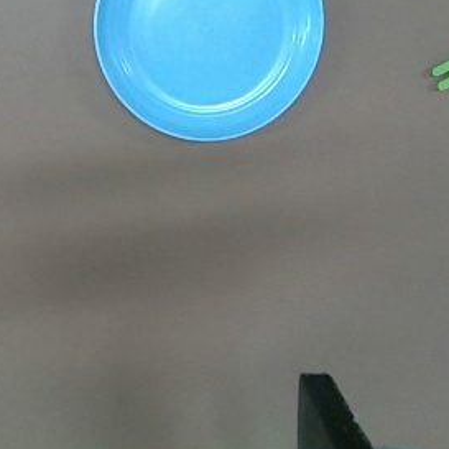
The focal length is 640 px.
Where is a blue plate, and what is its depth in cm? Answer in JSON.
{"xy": [208, 23], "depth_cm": 56.2}
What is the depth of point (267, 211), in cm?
60.9
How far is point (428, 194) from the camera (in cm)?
60.9
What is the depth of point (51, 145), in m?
0.591
